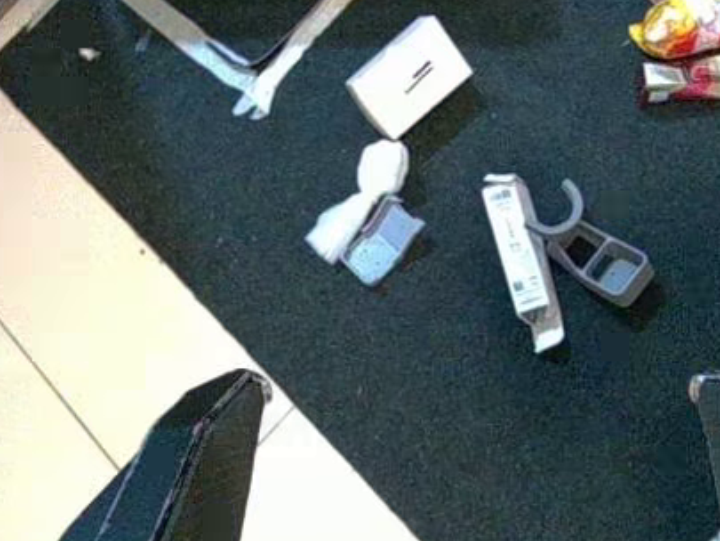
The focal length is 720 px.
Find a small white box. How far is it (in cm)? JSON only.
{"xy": [420, 68], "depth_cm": 67.9}
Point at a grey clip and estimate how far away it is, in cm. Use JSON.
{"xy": [605, 264], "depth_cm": 64.7}
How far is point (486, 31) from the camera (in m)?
0.729
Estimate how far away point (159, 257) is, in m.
0.772
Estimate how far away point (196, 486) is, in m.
0.082
